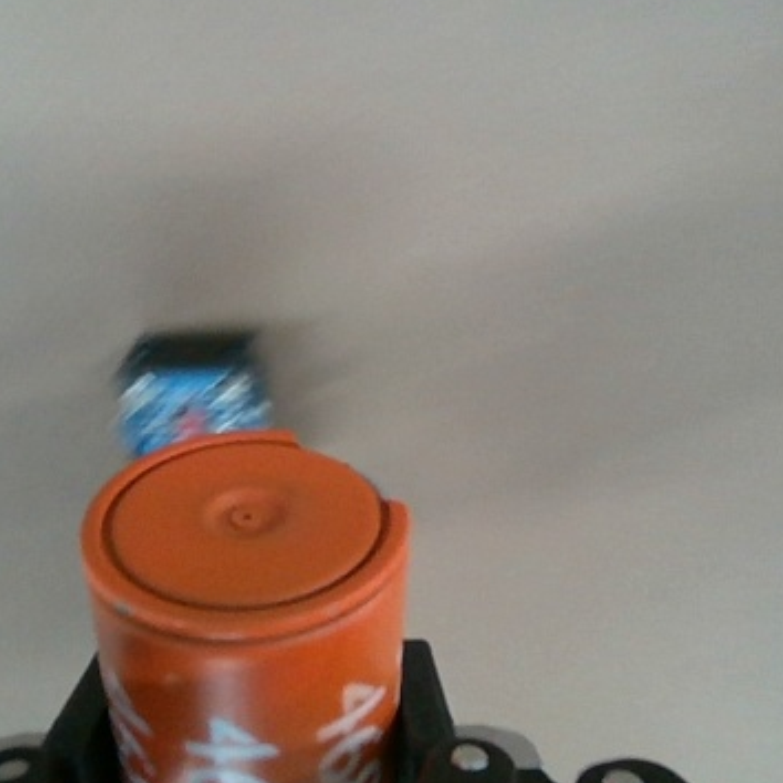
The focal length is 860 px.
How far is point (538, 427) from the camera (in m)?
0.246
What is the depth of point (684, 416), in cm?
24.5
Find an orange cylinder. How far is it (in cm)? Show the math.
Pixel: (246, 562)
Opposite edges: (100, 658), (399, 658)
Size in pixels = 399 - 100 = 299 px
Actual size ≈ 4.0 cm
Depth = focal length * actual size / size in pixels = 860 * 4.0 / 299 = 11.5 cm
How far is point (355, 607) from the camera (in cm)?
10.4
